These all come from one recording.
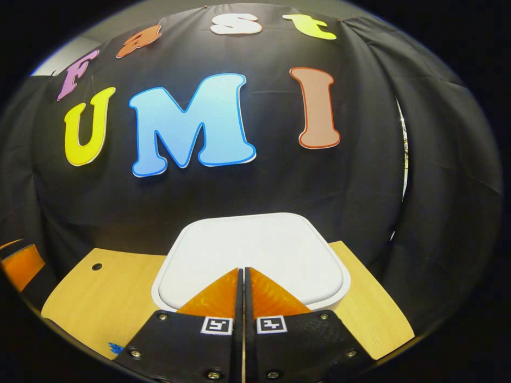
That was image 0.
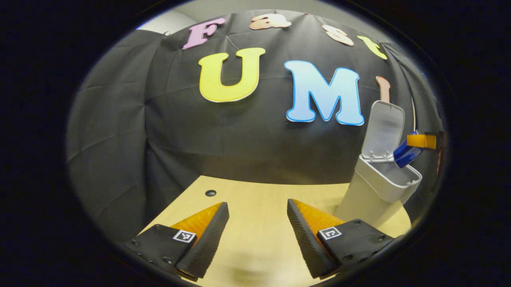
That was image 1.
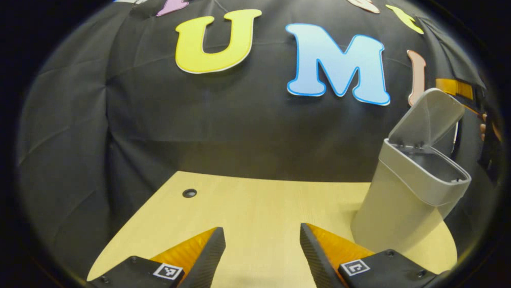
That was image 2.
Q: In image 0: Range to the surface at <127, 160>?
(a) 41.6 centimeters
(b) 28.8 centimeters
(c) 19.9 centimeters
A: a
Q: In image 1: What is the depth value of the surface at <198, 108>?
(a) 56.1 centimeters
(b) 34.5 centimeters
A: a
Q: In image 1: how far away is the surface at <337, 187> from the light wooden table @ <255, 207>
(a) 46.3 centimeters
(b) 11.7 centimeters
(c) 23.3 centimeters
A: a
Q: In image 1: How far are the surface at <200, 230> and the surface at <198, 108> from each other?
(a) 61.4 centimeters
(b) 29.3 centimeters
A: a
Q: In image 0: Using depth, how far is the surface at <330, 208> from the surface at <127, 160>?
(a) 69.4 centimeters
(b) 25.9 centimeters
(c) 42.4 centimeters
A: a
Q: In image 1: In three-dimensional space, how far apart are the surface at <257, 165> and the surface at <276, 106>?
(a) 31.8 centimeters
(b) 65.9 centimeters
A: a
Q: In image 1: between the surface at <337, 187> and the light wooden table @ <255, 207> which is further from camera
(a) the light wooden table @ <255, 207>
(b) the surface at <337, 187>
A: b
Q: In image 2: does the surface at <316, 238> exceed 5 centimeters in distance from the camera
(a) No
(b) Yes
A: b
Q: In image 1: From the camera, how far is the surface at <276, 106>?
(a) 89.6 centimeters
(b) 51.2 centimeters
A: b
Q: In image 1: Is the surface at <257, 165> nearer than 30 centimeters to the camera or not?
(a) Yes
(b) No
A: b
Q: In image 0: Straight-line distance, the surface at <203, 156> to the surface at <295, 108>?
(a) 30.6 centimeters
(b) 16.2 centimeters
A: a
